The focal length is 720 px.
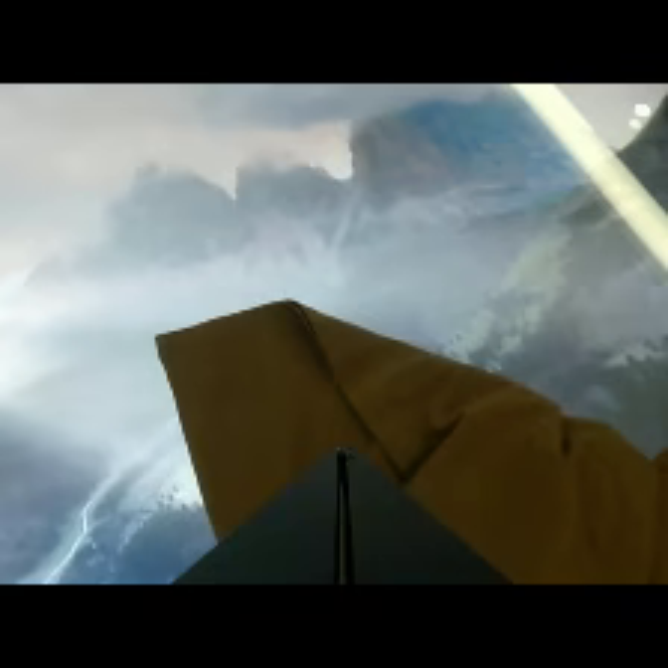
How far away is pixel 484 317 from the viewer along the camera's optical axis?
0.563m

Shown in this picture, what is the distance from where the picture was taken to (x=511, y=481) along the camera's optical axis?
46.6 cm

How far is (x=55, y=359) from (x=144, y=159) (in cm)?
20.6

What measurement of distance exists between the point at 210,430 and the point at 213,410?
16 millimetres

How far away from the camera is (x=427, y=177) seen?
2.062 feet

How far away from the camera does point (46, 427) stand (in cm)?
53.8

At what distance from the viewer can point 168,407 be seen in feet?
1.783

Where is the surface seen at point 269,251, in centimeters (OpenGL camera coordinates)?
(-3.5, 7.9, -60.1)

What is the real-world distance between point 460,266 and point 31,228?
367 mm

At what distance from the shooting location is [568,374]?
1.763ft

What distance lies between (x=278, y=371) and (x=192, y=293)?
115mm

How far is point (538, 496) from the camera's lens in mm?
461

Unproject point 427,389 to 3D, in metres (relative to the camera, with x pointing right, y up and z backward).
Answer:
(0.083, -0.030, -0.510)

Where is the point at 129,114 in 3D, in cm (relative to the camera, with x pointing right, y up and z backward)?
(-17.1, 21.8, -67.3)

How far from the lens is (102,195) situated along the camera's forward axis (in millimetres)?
633

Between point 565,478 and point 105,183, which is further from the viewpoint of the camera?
point 105,183

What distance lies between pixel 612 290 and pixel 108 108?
0.480 m

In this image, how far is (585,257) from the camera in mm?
584

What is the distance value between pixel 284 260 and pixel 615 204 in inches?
11.21

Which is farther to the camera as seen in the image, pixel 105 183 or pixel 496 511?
pixel 105 183
